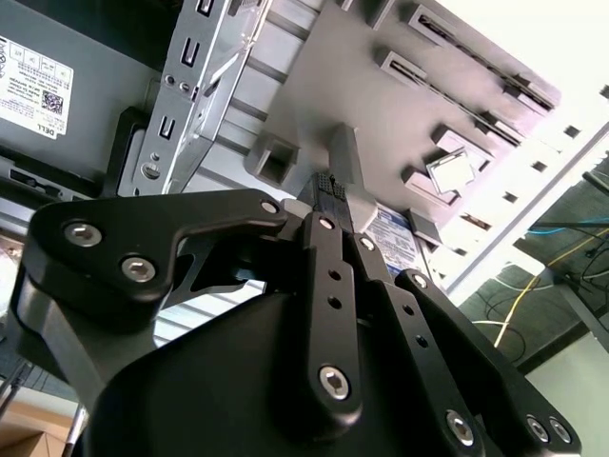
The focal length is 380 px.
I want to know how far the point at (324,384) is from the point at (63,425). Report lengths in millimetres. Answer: About 1132 millimetres.
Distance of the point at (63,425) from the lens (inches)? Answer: Depth: 35.9 inches.
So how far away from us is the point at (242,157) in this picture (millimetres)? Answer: It's 377 millimetres away.
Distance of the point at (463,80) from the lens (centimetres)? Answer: Roughly 32.3 centimetres.
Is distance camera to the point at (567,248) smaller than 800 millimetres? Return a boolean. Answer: False
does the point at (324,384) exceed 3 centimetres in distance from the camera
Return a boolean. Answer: True
